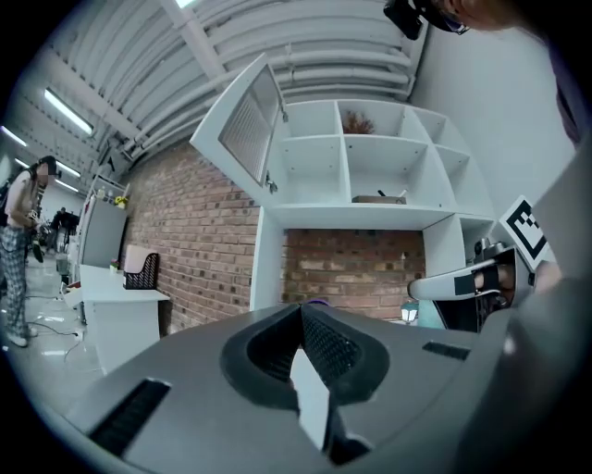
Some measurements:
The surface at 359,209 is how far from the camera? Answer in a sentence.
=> The surface at 359,209 has a depth from the camera of 423mm.
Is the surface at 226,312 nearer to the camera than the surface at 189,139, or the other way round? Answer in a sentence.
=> Looking at the surface at 189,139 and the surface at 226,312, the camera sits closer to the surface at 226,312.
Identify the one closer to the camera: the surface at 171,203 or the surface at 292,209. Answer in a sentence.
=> The surface at 171,203 and the surface at 292,209 differ in depth, and the closer of them is the surface at 292,209.
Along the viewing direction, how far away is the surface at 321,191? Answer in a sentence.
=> The surface at 321,191 has a depth from the camera of 704mm.
